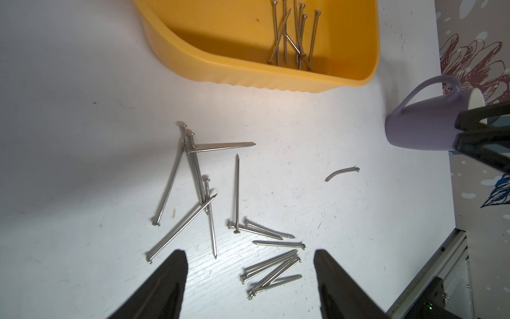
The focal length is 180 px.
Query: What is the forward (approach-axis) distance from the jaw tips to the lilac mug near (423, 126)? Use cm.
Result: 20.2 centimeters
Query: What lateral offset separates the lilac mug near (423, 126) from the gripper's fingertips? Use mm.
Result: 262 millimeters right
